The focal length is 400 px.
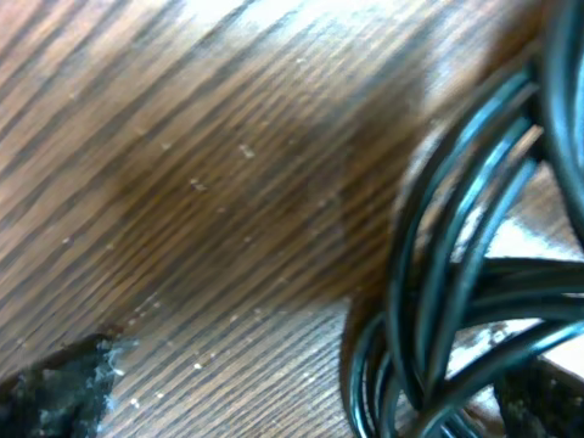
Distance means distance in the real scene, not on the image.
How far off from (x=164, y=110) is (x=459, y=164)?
0.06 metres

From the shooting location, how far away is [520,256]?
0.09 meters

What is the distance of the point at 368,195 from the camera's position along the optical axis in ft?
0.28

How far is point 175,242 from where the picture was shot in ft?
0.29

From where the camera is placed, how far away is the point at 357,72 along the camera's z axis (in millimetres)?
78

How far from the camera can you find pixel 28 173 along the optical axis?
0.275 ft

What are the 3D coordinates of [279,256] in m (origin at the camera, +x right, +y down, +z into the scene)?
(-0.003, 0.009, 0.091)

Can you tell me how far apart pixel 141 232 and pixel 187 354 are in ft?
0.11

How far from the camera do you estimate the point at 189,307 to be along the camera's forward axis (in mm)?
95

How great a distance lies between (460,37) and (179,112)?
5.7 centimetres

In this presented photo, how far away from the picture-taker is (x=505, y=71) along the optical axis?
0.230 ft

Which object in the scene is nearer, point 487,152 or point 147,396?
point 487,152

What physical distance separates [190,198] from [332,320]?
0.147ft

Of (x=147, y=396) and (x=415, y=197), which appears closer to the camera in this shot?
(x=415, y=197)

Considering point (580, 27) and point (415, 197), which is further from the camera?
point (415, 197)

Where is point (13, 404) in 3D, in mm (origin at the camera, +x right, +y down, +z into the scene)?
(-45, 30, 65)

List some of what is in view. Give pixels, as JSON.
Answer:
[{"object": "cables", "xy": [490, 243]}]

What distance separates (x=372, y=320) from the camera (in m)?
0.10
